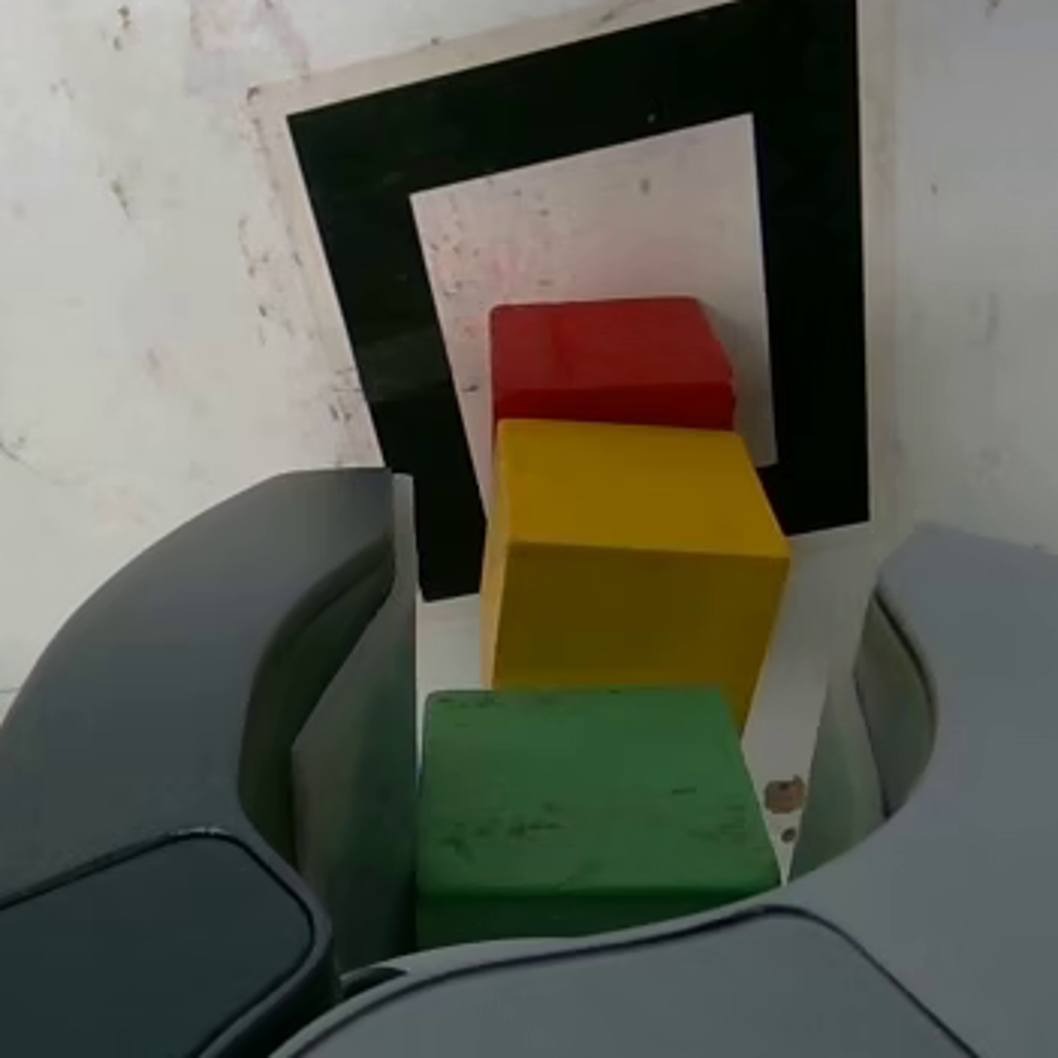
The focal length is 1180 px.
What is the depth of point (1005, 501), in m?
0.244
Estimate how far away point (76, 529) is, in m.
0.260
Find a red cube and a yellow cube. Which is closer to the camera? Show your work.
Red cube: pixel (616, 366), depth ≈ 20.0 cm
Yellow cube: pixel (631, 565), depth ≈ 16.5 cm
Compare the depths: 16.5 < 20.0
Closer to the camera: yellow cube
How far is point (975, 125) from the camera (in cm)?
20.2
